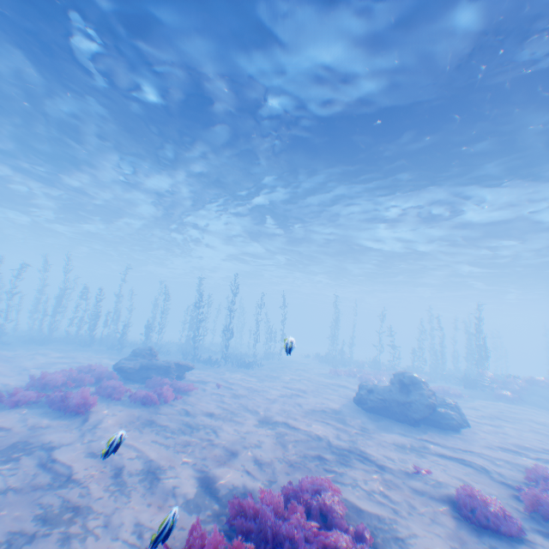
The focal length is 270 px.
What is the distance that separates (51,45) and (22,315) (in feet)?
230

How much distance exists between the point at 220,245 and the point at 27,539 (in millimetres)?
30622

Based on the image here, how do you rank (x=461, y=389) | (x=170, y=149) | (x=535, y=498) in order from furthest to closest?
(x=461, y=389) > (x=170, y=149) > (x=535, y=498)

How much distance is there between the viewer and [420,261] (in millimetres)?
30922

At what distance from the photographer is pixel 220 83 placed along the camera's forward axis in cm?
1059

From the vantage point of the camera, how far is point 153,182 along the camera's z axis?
19.3 meters

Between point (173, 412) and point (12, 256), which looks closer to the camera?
point (173, 412)

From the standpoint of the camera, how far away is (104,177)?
63.4ft

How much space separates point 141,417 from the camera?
33.0 ft

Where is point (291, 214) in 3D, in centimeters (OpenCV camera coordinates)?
(135, -482, 2220)

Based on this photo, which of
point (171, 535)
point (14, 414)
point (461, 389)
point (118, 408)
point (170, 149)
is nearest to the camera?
point (171, 535)

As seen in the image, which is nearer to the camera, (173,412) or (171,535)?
(171,535)

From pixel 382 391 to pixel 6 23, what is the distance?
21.1m

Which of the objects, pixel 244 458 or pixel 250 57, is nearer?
pixel 244 458

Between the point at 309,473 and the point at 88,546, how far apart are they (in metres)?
5.08

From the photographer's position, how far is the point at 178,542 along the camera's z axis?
4.71 meters

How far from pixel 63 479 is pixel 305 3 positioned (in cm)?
1338

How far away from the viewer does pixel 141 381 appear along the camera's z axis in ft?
48.3

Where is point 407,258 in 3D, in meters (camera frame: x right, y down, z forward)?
(14.82, -1.76, 30.50)

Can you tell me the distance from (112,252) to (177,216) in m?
27.1

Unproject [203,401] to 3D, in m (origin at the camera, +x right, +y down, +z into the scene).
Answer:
(-3.32, 5.93, 12.86)

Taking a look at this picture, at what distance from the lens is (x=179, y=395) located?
41.7ft

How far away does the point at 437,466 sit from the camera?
877 centimetres
